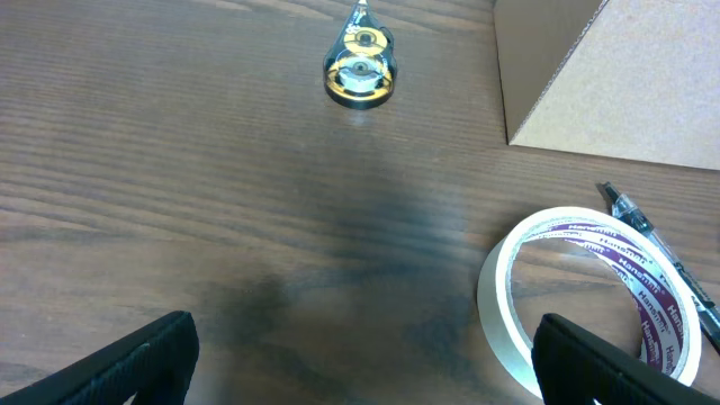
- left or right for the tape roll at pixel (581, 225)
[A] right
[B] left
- A
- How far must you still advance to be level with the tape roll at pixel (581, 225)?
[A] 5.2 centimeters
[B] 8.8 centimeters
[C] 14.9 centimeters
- B
